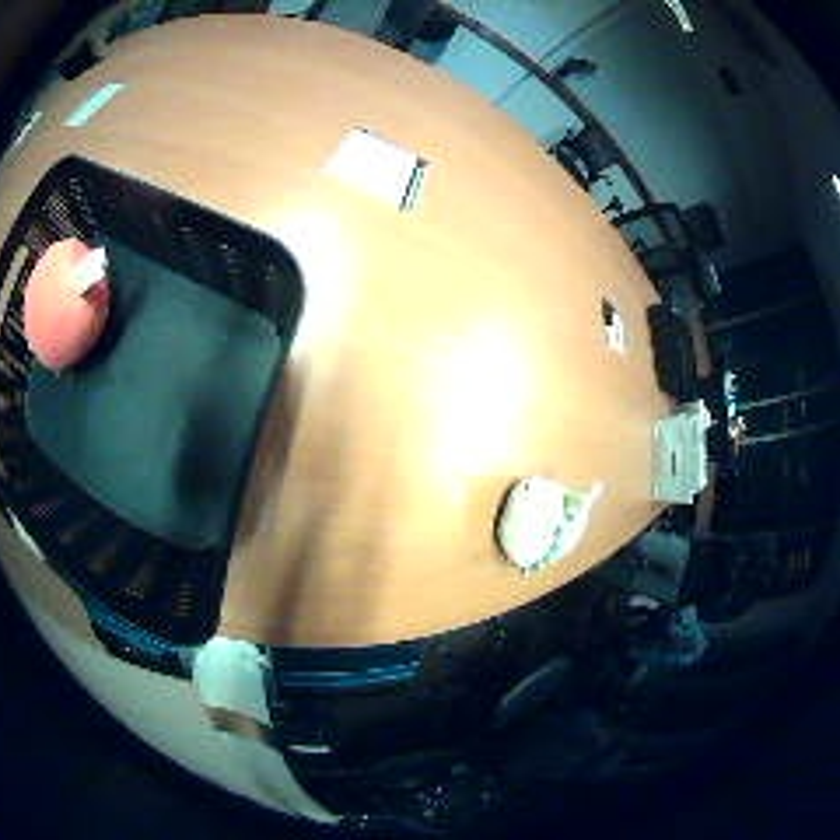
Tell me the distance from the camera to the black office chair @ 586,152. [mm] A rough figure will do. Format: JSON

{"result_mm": 1747}

